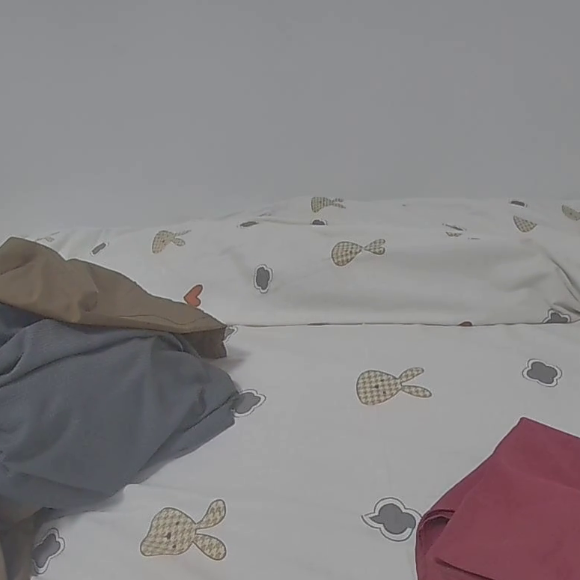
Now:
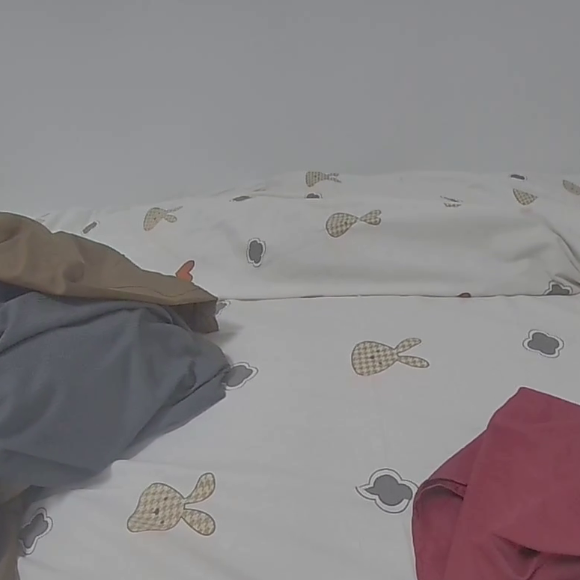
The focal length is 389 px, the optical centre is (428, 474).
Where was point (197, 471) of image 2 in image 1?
[208, 497]
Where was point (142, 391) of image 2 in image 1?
[154, 418]
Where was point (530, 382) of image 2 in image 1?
[530, 413]
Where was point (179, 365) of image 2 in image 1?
[189, 392]
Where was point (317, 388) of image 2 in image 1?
[324, 417]
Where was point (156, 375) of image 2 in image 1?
[168, 402]
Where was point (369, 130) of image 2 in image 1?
[373, 157]
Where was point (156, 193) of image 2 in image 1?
[164, 215]
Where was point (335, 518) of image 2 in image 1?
[342, 545]
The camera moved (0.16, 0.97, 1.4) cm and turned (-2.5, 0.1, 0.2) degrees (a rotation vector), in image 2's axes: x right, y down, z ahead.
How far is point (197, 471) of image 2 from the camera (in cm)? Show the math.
In image 1: (208, 497)
Lens distortion: too large to triangulate
Estimated depth ≈ 30.1 cm
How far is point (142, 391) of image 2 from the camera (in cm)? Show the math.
In image 1: (154, 418)
Lens distortion: too large to triangulate
Estimated depth ≈ 29.9 cm
